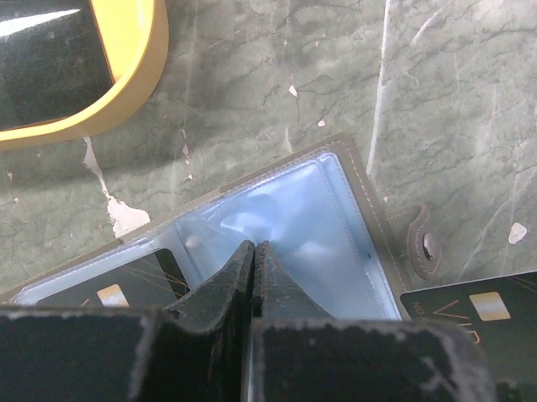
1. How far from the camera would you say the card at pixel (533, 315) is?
10.8 centimeters
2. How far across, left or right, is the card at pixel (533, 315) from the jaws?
right: 8.5 centimeters
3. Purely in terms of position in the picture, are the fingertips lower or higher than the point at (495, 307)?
higher
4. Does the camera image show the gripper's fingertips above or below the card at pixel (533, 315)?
above
